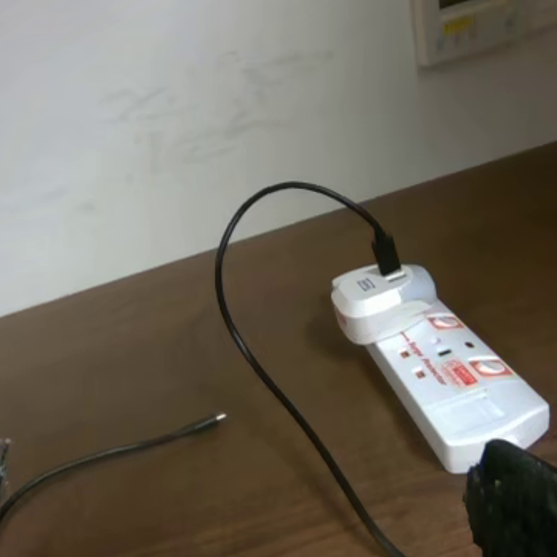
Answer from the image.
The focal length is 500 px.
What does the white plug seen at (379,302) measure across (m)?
~0.071m.
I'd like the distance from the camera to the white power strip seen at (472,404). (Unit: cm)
~28.5cm.
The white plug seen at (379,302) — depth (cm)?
~34.6cm.
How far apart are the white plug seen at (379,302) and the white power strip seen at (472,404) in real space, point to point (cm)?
~9.0cm.
